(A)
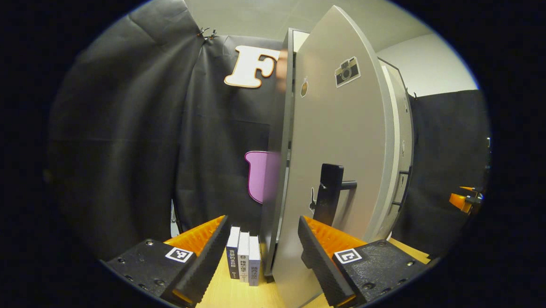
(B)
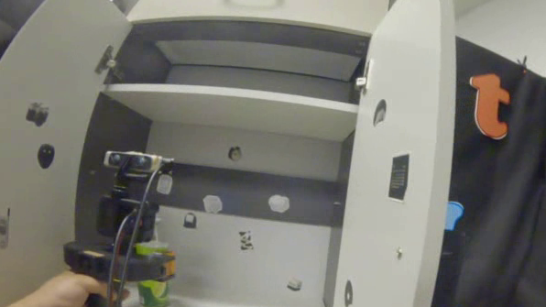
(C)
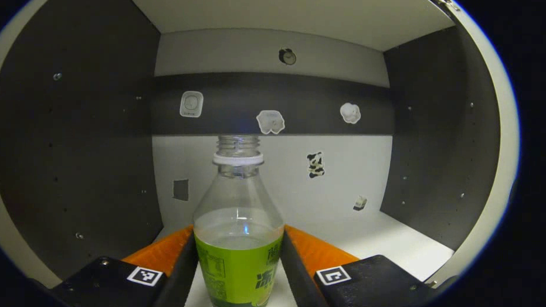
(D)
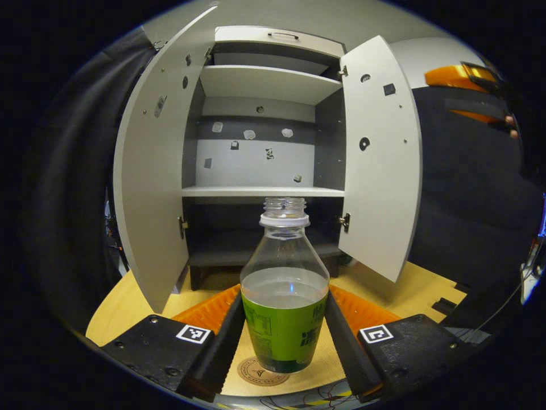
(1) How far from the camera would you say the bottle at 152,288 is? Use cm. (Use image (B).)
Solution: 47.3 cm
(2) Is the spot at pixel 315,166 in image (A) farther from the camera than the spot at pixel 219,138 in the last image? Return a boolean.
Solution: false
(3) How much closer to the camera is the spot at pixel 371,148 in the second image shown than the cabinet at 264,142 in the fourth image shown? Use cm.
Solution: 33.6 cm
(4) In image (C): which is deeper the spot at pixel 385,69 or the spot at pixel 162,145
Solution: the spot at pixel 385,69
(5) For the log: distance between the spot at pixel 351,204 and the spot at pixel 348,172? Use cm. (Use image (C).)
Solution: 8.3 cm
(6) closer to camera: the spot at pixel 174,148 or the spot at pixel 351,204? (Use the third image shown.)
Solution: the spot at pixel 174,148
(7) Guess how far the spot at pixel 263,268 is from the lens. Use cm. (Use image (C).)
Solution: 10.3 cm
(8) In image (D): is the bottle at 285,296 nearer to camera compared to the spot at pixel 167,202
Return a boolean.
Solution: true
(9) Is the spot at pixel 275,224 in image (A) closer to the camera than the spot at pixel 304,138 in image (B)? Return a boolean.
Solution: true
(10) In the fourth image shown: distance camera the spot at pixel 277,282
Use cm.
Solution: 9.9 cm
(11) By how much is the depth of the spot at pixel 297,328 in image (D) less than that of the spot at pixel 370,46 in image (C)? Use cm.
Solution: 22.7 cm
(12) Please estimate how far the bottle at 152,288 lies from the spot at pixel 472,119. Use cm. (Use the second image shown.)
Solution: 106.8 cm
